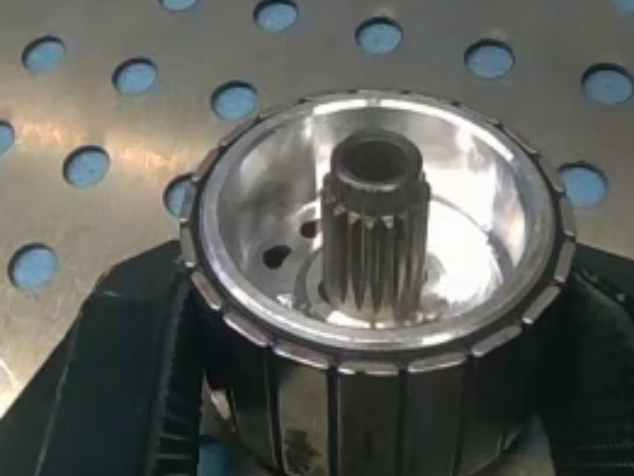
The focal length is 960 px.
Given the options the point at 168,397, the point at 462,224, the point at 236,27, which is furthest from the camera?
the point at 236,27

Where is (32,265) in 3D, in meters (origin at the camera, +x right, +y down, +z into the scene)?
(-0.038, 0.004, 0.127)

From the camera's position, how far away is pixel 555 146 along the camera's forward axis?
130 millimetres

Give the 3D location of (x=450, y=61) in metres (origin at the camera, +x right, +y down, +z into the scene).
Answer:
(0.019, -0.025, 0.138)

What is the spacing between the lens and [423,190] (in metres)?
0.087

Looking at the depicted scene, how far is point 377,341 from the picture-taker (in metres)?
0.082

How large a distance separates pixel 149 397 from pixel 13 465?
0.035 ft

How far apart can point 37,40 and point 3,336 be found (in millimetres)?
50

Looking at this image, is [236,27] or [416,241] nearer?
[416,241]

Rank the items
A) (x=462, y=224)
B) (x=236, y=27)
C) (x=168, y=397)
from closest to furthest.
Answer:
(x=168, y=397), (x=462, y=224), (x=236, y=27)

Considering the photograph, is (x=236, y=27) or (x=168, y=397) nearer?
(x=168, y=397)

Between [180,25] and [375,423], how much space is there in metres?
0.081

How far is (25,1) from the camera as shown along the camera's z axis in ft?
0.490

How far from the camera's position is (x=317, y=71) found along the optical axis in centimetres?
13.9

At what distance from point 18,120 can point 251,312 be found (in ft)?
0.231

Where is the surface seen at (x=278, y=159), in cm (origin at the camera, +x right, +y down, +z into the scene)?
(-0.4, -0.8, 9.6)

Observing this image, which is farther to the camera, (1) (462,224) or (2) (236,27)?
(2) (236,27)

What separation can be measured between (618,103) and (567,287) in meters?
0.054

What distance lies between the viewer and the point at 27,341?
0.122 metres

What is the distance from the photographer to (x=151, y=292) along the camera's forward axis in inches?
3.30

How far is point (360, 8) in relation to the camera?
5.67 inches

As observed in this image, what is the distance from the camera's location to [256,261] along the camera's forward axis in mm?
94

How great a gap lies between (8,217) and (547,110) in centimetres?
7.6
